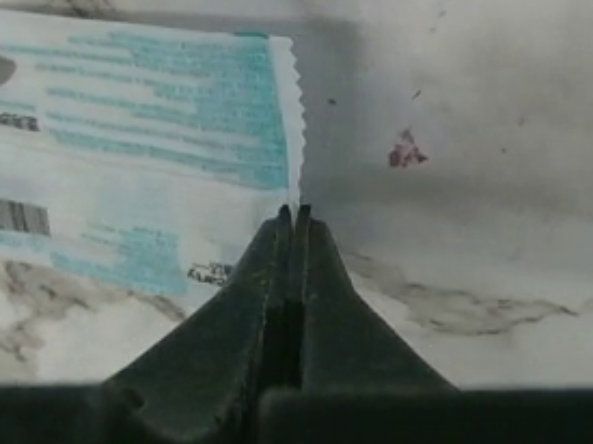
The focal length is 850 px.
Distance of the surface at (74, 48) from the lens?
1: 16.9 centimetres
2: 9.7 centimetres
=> 1: 16.9 centimetres
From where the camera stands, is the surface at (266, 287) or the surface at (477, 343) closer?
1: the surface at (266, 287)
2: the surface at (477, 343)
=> 1: the surface at (266, 287)
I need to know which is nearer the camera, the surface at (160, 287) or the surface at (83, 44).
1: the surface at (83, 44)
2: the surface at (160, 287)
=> 1: the surface at (83, 44)
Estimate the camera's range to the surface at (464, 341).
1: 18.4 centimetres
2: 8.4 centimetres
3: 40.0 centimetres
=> 1: 18.4 centimetres
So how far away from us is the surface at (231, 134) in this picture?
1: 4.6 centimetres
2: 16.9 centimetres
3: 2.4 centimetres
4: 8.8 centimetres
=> 2: 16.9 centimetres
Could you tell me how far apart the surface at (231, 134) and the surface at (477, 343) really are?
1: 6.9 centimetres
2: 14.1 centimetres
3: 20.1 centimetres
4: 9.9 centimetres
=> 1: 6.9 centimetres
